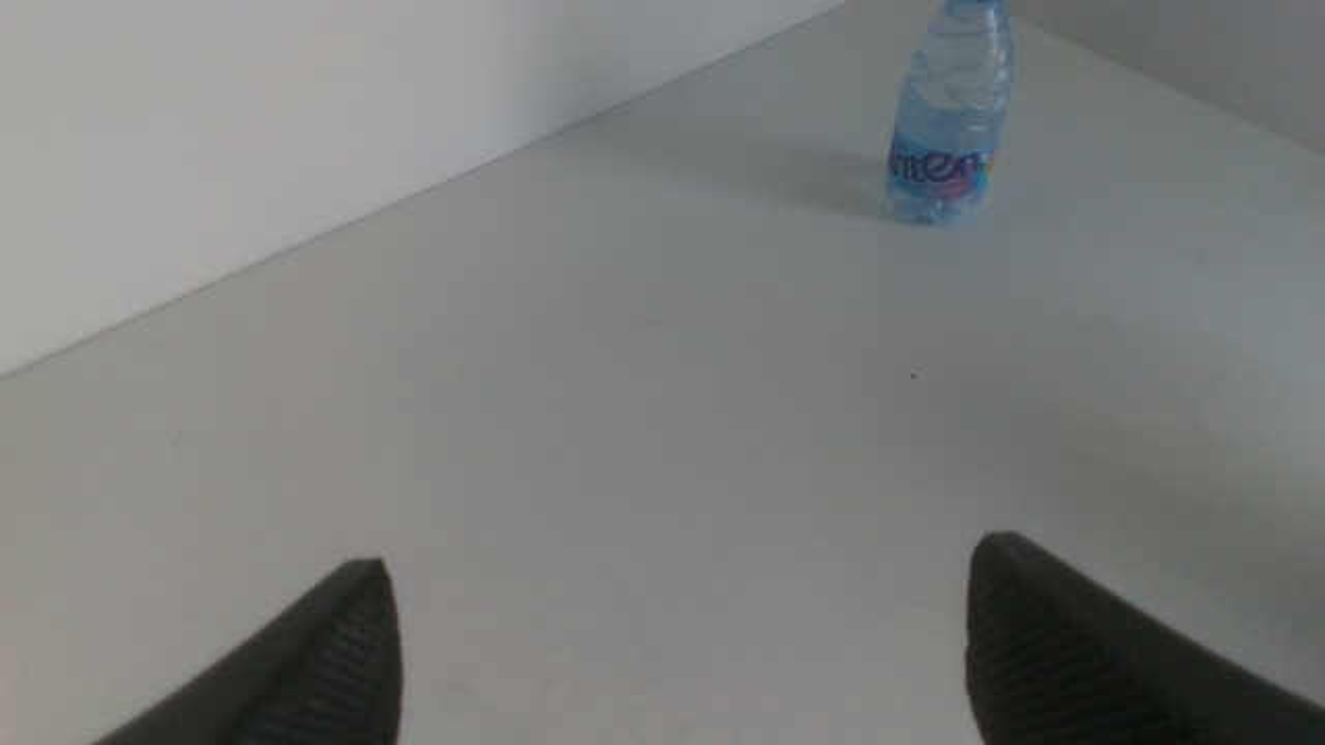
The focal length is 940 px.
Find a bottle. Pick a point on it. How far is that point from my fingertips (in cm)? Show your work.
Where the fingertips would meet: at (702, 602), depth ≈ 11.9 cm
Bottle: at (951, 125), depth ≈ 54.7 cm
Ahead = object depth - fingertip depth = 54.7 - 11.9 = 42.8 cm
Right of the fingertips ≈ 15.8 cm
Down from the fingertips ≈ -17.6 cm
Straight-line distance = √(ahead² + right² + down²) = √(42.8² + 15.8² + (-17.6)²) = 48.9 cm
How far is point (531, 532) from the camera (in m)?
0.467
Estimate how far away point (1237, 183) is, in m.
0.621
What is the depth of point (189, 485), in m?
0.501
